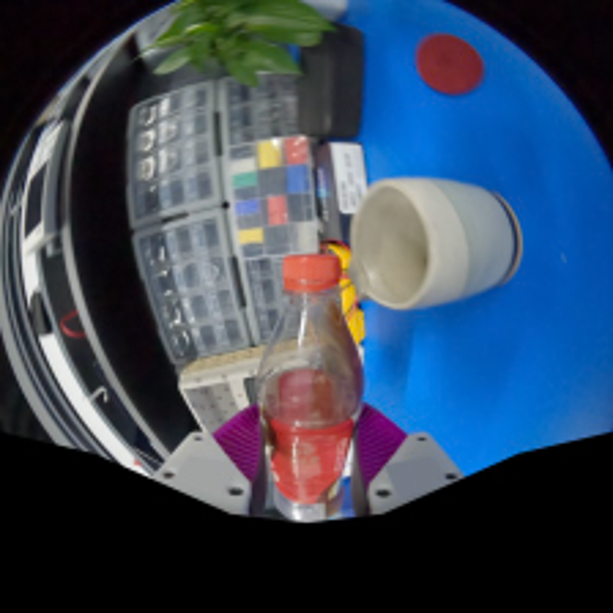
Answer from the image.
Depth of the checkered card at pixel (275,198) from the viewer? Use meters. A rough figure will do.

Roughly 0.34 m from the viewpoint.

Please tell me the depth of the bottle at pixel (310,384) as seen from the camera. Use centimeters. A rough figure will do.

It's about 10 cm away.

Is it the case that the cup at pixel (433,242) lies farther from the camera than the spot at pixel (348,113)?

no

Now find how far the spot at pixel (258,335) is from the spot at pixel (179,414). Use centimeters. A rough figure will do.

roughly 32 cm

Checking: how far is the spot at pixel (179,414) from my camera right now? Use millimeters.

500 mm from the camera.

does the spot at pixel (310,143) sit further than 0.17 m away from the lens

yes

